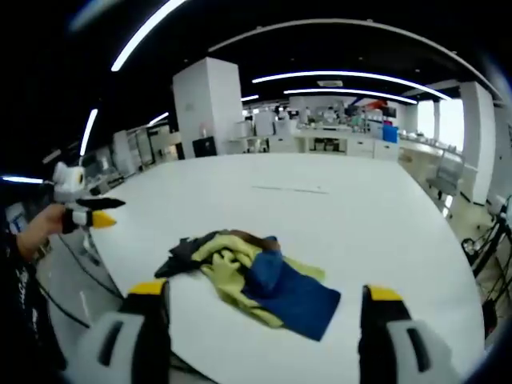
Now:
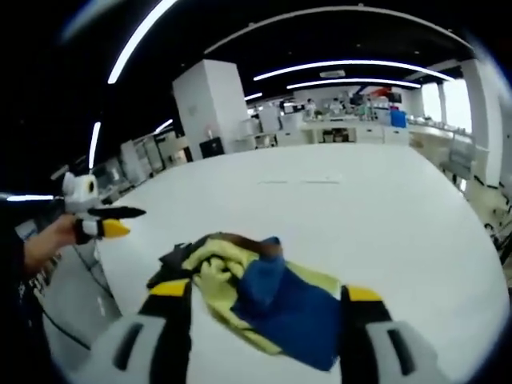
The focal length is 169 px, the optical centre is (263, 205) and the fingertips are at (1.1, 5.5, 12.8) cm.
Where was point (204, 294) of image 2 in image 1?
[214, 281]
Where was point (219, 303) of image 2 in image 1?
[230, 287]
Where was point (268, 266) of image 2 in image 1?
[270, 259]
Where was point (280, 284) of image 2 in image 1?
[280, 273]
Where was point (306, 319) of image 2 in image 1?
[300, 300]
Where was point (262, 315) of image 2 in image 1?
[266, 296]
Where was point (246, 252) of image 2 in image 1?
[252, 246]
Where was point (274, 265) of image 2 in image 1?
[275, 258]
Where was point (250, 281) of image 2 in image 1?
[257, 269]
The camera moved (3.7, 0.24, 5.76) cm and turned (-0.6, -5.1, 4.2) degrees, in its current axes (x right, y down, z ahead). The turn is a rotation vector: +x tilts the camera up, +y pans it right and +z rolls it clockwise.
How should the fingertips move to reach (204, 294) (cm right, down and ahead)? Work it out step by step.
Same point in image 1: (214, 281)
Lens distortion: too large to triangulate
Estimated depth ≈ 21.6 cm
Right of the camera ≈ -8.8 cm
Down from the camera ≈ 13.4 cm
From the fingertips = (right, down, depth) - fingertips = (-8.8, 13.4, 21.6) - (1.1, 5.5, 12.8) = (-9.9, 7.9, 8.8) cm
Between the fingers? no
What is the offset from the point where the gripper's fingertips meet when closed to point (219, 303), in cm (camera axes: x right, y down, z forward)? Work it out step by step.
Same point in image 1: (230, 287)
Lens distortion: too large to triangulate
Estimated depth ≈ 20.1 cm
Right of the camera ≈ -6.1 cm
Down from the camera ≈ 13.8 cm
From the fingertips = (right, down, depth) - fingertips = (-6.1, 13.8, 20.1) - (1.1, 5.5, 12.8) = (-7.2, 8.3, 7.3) cm
Between the fingers? no
